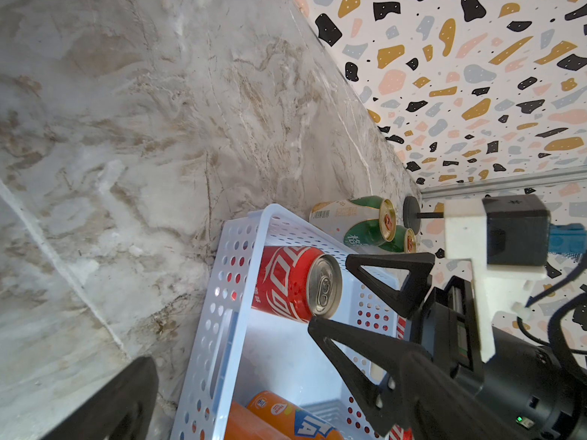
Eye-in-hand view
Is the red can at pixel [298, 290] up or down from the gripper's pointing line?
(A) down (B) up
(A) down
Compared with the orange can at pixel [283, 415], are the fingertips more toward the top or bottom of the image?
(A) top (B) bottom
(A) top
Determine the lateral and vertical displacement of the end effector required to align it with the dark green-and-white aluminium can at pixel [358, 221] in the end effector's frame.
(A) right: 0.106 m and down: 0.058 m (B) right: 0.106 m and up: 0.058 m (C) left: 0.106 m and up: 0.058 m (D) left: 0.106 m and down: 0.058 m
(A) right: 0.106 m and down: 0.058 m
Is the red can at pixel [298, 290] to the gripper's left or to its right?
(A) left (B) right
(B) right
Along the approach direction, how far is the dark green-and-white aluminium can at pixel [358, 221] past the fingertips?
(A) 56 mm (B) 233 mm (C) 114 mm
(B) 233 mm
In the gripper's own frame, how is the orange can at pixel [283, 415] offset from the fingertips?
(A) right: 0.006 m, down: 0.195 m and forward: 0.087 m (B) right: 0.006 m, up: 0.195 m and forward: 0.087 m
(A) right: 0.006 m, down: 0.195 m and forward: 0.087 m
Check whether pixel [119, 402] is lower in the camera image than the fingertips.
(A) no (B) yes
(B) yes
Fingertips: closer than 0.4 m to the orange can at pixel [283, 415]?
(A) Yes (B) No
(A) Yes
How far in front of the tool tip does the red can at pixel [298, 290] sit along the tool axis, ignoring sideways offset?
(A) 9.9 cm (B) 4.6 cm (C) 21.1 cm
(A) 9.9 cm
